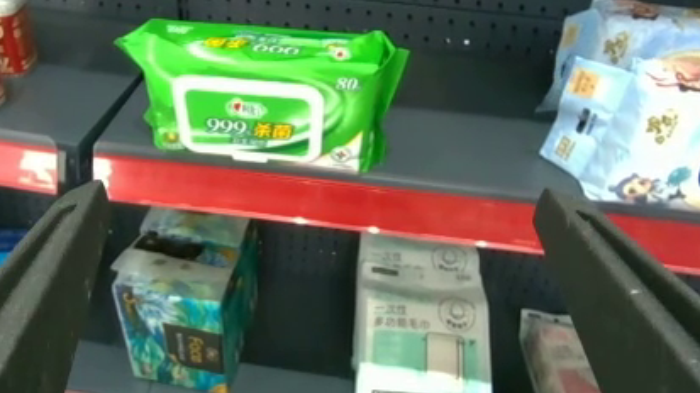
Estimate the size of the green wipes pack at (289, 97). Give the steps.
True size: about 18.9 cm
Edges: (147, 89), (391, 103)
Size in the image = sqrt((391 - 147)^2 + (103 - 89)^2) = 244 px
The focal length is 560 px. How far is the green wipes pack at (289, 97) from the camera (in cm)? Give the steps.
Distance from the camera = focal length * true size / size in the image = 560 * 18.9 / 244 = 43.4 cm
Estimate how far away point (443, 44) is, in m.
0.658
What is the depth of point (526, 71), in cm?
64.0
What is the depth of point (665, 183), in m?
0.429
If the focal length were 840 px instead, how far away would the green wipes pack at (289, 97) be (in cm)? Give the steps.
Distance from the camera = focal length * true size / size in the image = 840 * 18.9 / 244 = 65.1 cm
